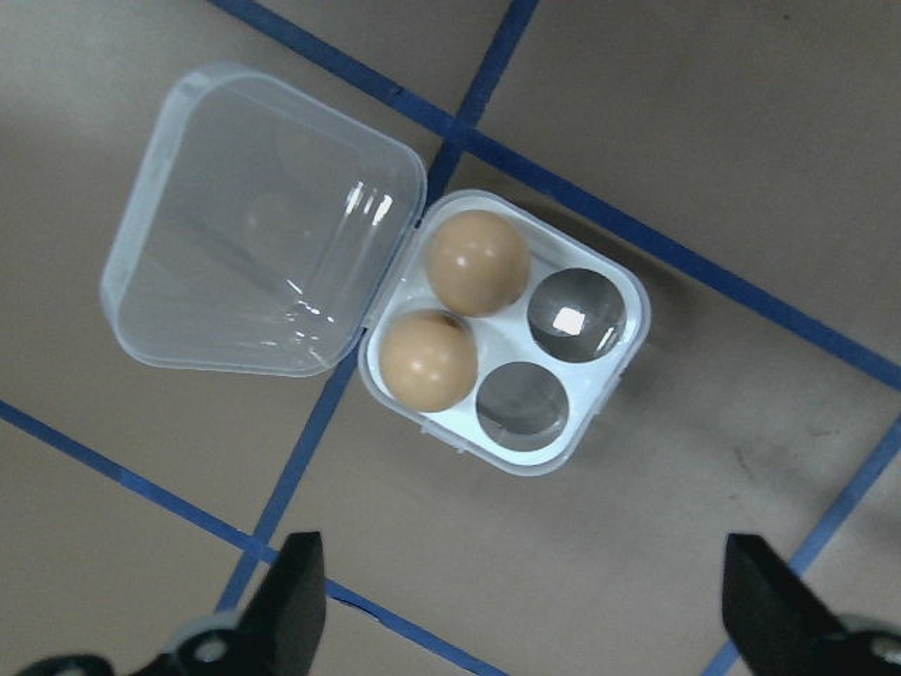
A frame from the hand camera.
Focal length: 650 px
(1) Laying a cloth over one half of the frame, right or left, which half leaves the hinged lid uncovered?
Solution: right
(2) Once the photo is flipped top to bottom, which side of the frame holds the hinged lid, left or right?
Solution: left
